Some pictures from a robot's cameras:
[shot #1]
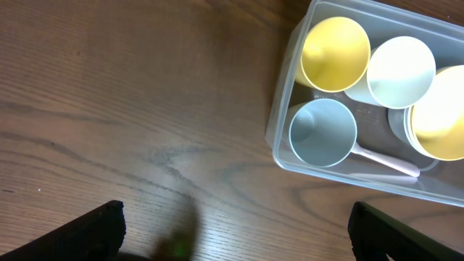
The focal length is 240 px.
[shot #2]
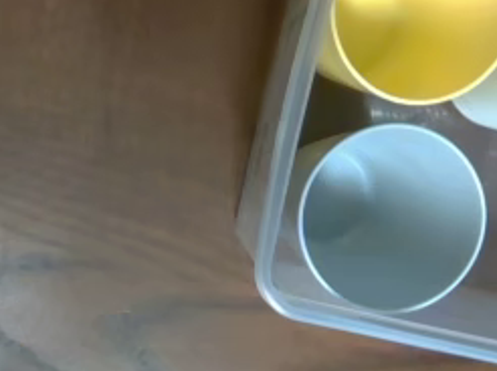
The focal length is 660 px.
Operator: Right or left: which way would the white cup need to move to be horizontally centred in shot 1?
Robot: left
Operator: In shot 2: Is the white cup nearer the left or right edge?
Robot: right
